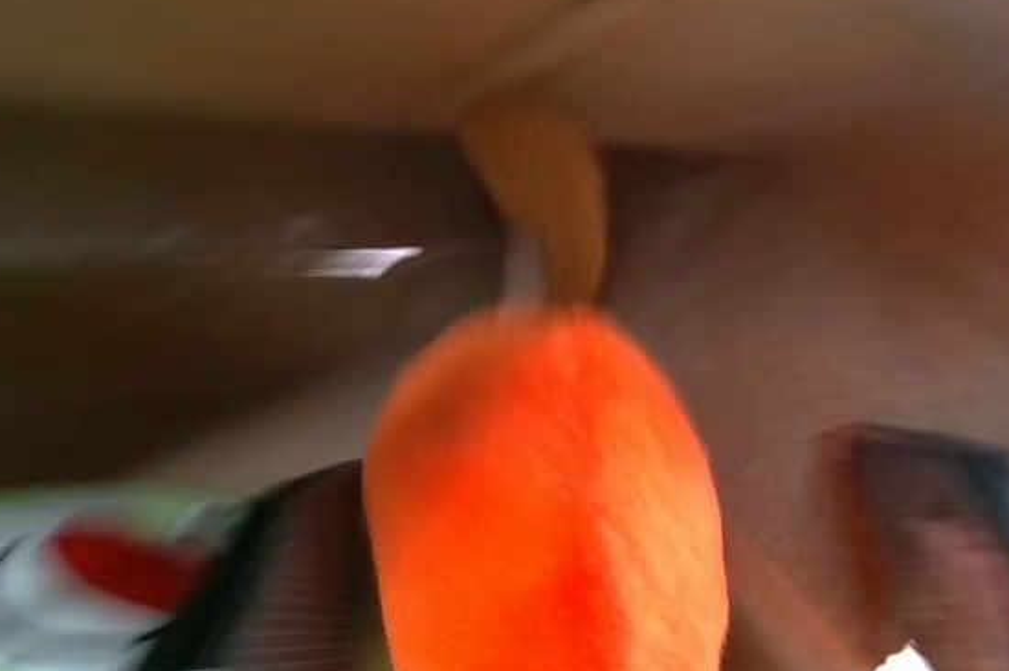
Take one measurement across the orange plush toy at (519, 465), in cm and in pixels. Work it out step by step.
True size ≈ 4.2 cm
Endpoints: (366, 491), (695, 436)
Size in the image = sqrt((695 - 366)^2 + (491 - 436)^2) = 334 px
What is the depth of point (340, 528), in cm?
9.2
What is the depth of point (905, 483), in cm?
8.7
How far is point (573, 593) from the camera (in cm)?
7.6
